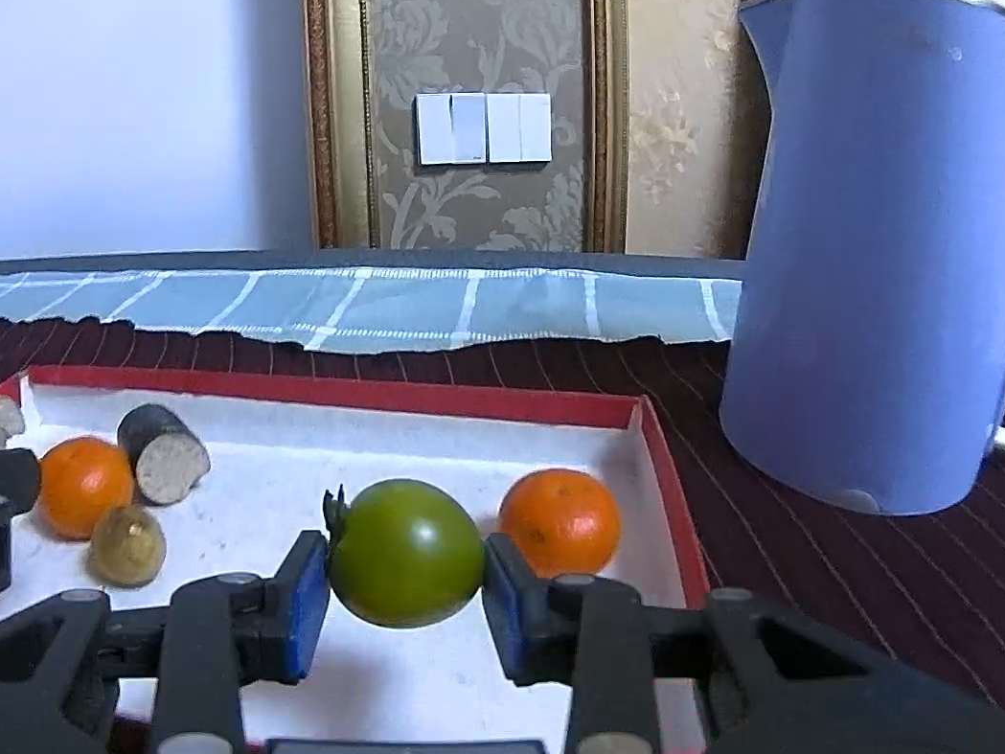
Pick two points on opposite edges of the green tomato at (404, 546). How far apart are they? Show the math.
True span: about 3.0 cm
Opposite edges: (397, 478), (413, 629)
Apparent span = sqrt((413 - 397)^2 + (629 - 478)^2) = 152 px
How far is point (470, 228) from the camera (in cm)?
92.0
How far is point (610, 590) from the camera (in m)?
0.095
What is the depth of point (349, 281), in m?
0.570
